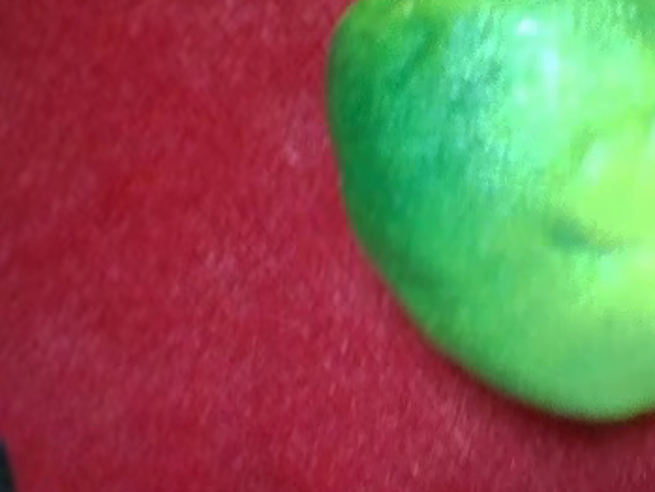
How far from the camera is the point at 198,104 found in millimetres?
215

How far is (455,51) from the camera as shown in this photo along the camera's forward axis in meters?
0.154

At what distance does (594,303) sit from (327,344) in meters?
0.080

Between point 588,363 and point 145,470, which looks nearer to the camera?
point 588,363

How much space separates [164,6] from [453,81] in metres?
0.077

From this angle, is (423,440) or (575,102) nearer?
(575,102)

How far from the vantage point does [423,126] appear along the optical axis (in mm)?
156

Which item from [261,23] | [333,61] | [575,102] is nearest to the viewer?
[575,102]

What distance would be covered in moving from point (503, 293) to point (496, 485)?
8.6 centimetres

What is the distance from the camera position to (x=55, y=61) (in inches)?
8.47

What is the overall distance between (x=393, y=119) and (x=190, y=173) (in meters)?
0.070

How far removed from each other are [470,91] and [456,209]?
0.053 ft

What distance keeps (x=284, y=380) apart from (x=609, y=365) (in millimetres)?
83

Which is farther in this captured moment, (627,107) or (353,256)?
(353,256)

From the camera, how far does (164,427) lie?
0.769ft

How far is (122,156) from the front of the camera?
0.219 meters

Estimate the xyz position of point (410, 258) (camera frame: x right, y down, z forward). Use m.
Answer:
(0.012, 0.002, 0.163)

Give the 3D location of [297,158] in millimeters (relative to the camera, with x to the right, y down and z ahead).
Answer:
(-6, -17, 217)

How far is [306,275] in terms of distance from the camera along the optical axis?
22.4 cm

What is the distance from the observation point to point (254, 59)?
0.212 meters

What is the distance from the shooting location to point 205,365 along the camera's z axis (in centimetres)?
23.0

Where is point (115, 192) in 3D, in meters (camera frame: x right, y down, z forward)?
(-0.040, -0.010, 0.221)

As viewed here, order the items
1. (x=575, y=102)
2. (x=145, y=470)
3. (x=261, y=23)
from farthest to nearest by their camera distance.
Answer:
(x=145, y=470), (x=261, y=23), (x=575, y=102)
